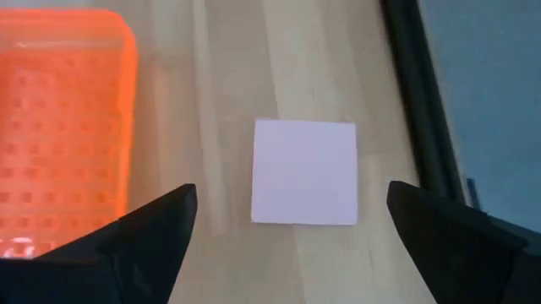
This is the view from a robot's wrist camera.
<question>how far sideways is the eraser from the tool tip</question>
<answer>right by 0.016 m</answer>
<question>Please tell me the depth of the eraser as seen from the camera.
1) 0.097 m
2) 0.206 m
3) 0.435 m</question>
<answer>2</answer>
